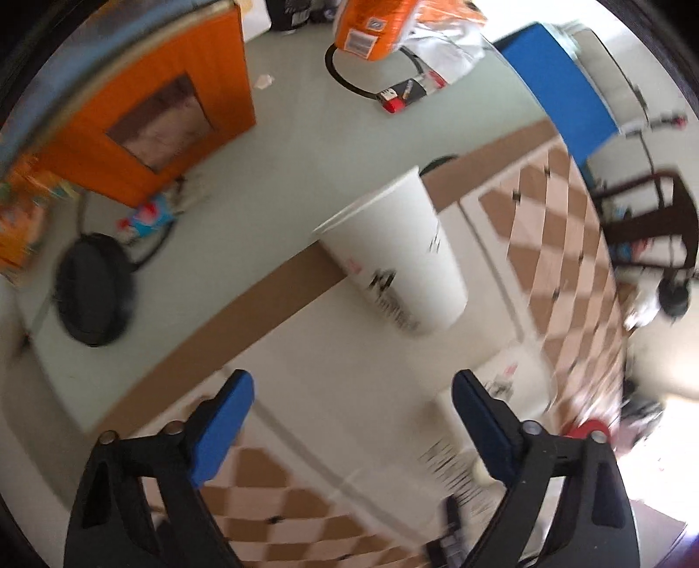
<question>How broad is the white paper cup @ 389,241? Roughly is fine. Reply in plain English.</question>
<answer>To grasp the white paper cup @ 389,241, the gripper must open about 2 in.</answer>
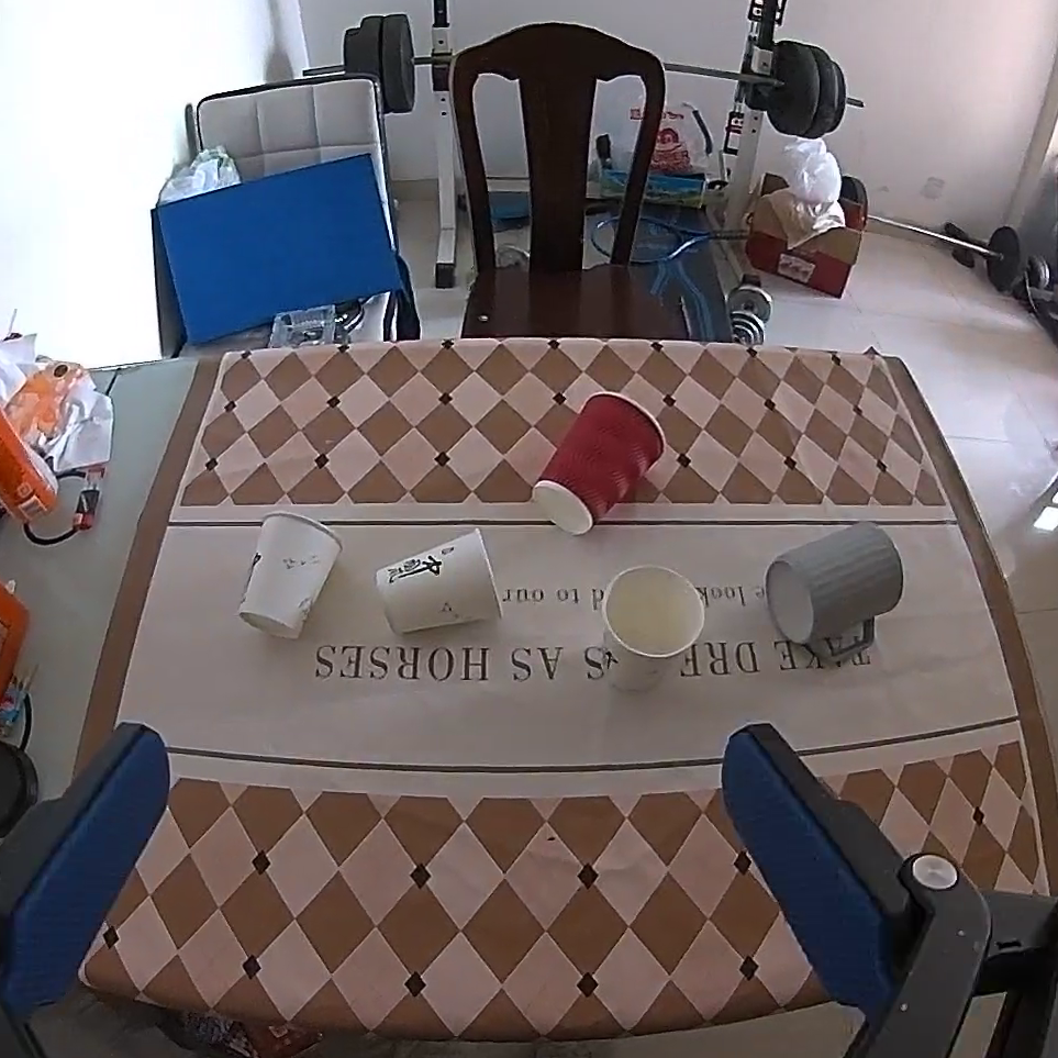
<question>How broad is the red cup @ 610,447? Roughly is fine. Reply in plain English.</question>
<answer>To grasp the red cup @ 610,447, the gripper must open about 3 in.</answer>
